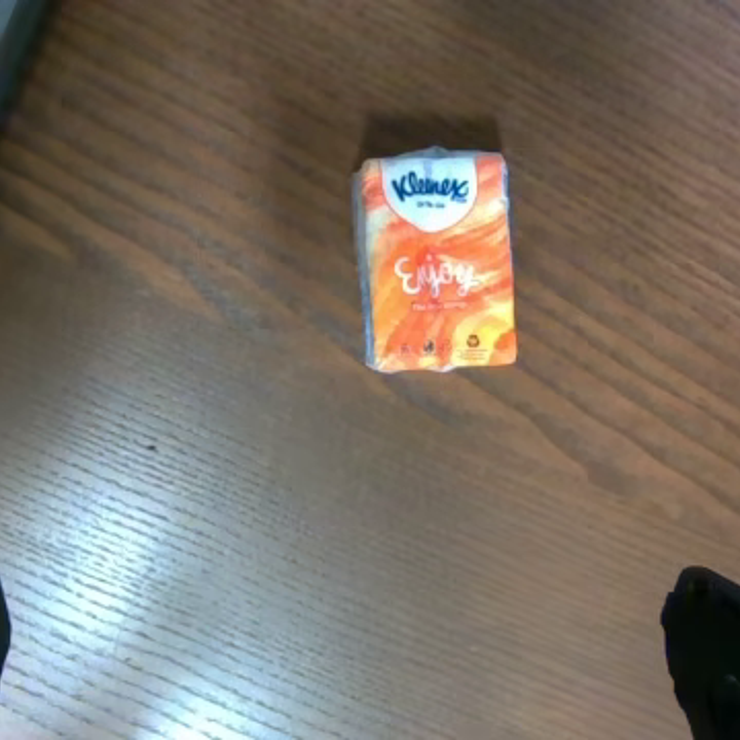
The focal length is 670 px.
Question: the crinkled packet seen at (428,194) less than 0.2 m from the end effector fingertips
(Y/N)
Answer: Y

